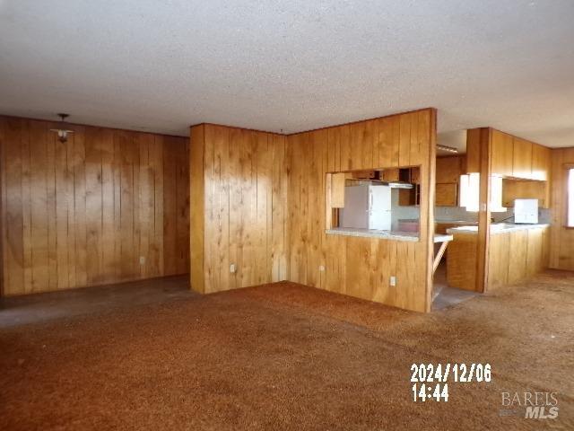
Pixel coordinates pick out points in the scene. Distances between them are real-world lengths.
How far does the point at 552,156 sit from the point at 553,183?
0.54 metres

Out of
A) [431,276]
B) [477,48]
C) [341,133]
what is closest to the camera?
[477,48]

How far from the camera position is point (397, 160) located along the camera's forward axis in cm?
477

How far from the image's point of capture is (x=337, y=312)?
455 centimetres

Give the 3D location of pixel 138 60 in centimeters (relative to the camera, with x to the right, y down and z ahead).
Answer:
(-117, -122, 299)

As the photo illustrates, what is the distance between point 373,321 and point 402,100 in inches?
95.9

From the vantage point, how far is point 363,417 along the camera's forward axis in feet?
7.72

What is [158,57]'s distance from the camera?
2910 millimetres

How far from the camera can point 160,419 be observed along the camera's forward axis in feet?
7.61

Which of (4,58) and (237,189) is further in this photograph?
(237,189)

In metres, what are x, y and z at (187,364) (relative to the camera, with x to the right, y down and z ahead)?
(-0.81, 1.21, 3.10)

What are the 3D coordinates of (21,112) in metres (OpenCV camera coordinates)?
(-3.44, -1.33, 4.95)

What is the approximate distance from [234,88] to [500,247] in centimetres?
473

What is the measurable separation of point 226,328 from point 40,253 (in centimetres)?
332

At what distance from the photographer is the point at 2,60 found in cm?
302

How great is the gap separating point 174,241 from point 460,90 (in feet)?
16.7

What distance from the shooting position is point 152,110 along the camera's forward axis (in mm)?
4730

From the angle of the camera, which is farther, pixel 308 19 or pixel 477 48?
pixel 477 48

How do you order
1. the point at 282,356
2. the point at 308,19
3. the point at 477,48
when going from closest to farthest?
the point at 308,19, the point at 477,48, the point at 282,356

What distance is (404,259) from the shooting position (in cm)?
472

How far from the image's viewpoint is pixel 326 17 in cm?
226

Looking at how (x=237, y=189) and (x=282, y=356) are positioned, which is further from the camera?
(x=237, y=189)

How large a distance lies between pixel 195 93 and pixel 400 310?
3426 millimetres
